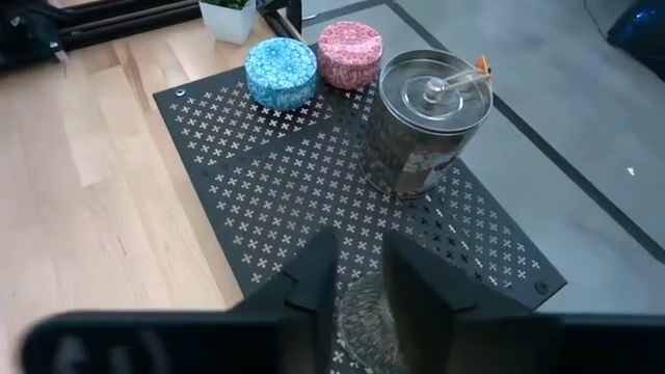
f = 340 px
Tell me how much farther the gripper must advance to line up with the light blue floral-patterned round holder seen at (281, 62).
I'd say 211mm.

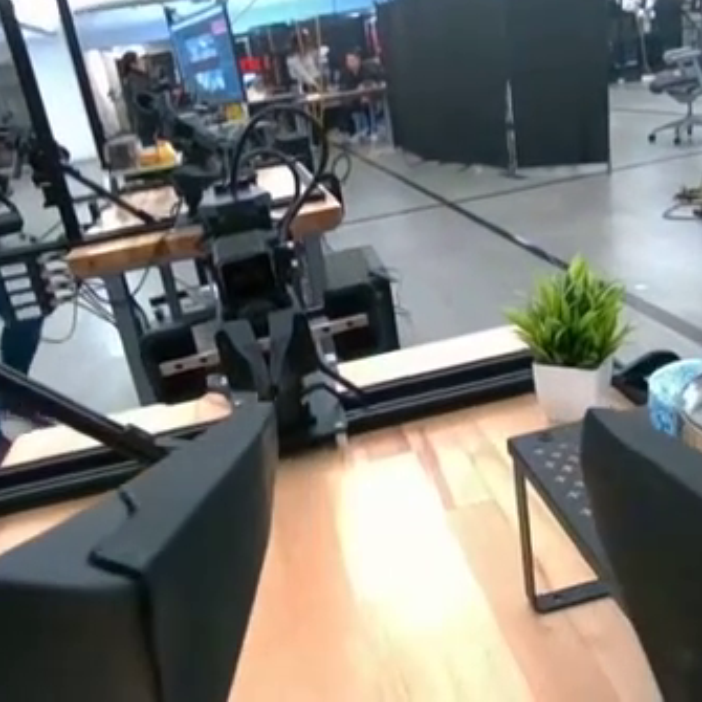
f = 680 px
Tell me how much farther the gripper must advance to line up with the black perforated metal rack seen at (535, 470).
I'd say 258mm.

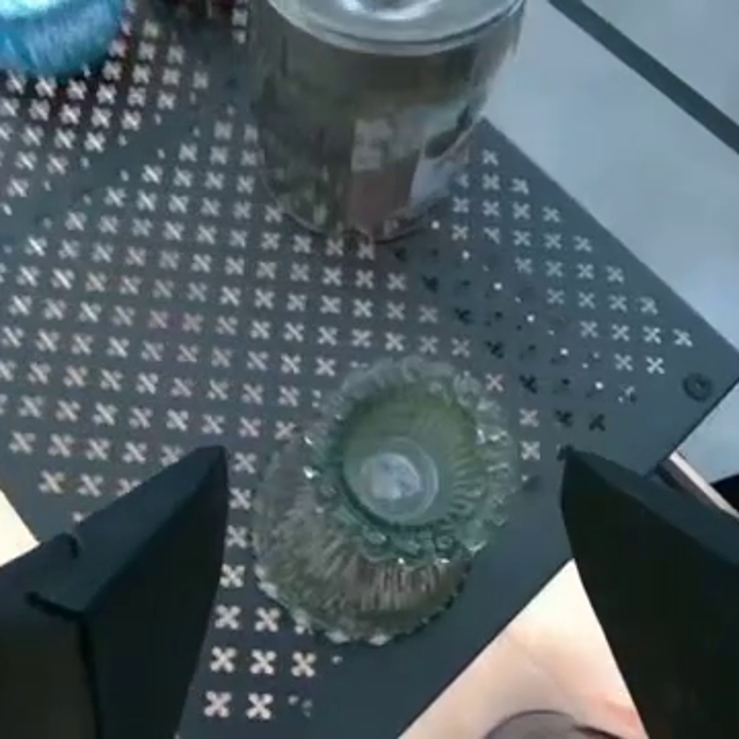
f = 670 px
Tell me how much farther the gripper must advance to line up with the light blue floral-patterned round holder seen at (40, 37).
I'd say 152mm.

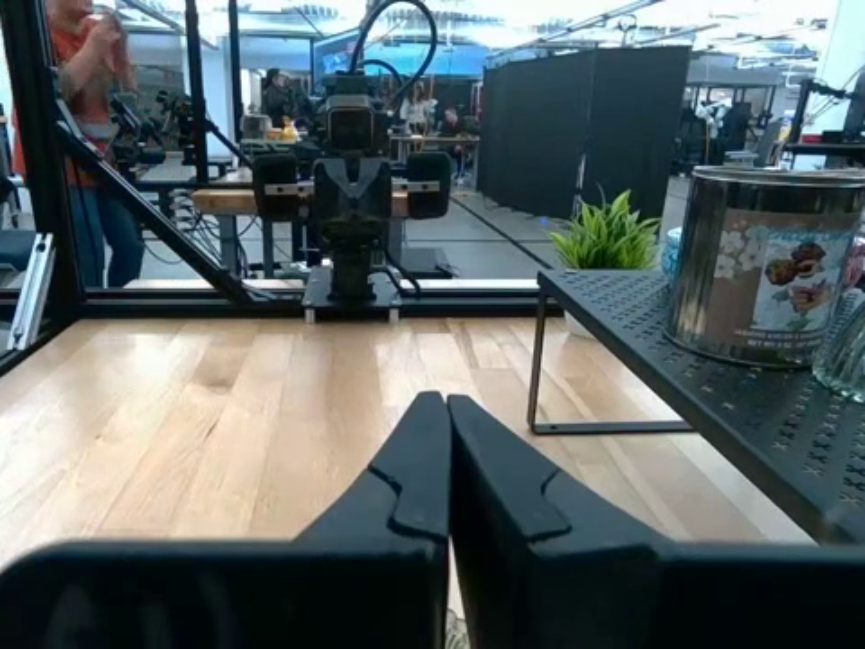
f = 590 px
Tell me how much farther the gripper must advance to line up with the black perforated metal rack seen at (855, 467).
I'd say 76mm.

